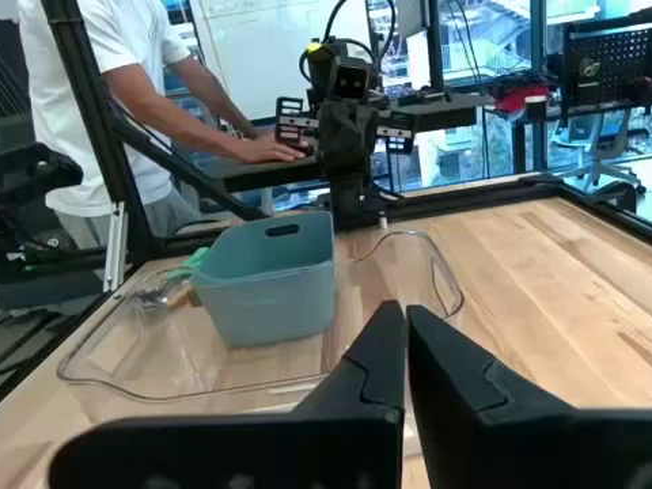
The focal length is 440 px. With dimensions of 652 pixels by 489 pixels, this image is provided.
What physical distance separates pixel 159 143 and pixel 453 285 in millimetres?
522

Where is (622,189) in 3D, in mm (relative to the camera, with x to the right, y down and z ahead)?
(448, -83, 617)

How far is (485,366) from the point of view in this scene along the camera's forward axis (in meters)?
0.069

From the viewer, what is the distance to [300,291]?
1.408ft

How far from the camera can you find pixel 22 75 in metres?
2.719

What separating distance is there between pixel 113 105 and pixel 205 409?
536mm

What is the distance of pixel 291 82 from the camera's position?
3.217 meters

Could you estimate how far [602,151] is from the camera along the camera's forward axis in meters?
3.020

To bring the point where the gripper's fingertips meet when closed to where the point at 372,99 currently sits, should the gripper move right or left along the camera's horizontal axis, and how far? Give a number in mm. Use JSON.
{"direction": "right", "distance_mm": 43}

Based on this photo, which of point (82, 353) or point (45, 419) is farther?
point (82, 353)

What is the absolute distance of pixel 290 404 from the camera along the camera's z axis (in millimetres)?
368

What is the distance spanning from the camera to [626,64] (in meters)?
2.009

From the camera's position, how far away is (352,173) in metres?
0.726

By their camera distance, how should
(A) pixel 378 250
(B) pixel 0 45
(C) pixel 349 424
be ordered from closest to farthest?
(C) pixel 349 424, (A) pixel 378 250, (B) pixel 0 45

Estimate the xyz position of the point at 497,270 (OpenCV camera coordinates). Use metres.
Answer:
(0.210, 0.032, 0.517)

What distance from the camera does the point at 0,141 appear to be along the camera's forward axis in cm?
191.6

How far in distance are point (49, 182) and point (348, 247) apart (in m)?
0.566

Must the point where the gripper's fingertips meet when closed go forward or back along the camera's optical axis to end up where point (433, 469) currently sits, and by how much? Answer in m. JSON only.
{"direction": "back", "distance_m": 0.031}

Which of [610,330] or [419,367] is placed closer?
[419,367]

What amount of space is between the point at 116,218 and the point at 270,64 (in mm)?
2746

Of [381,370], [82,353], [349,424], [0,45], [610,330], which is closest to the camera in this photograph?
[349,424]

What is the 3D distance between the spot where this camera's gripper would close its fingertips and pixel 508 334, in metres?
0.329

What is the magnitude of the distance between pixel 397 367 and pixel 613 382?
328 millimetres

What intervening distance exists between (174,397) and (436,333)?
1.219 ft

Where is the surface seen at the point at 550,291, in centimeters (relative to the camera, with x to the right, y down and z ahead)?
(24.3, 5.1, 45.0)

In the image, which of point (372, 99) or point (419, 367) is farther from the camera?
point (372, 99)

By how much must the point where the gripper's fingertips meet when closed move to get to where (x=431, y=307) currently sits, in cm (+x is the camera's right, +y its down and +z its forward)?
(9.3, 5.0, 36.1)
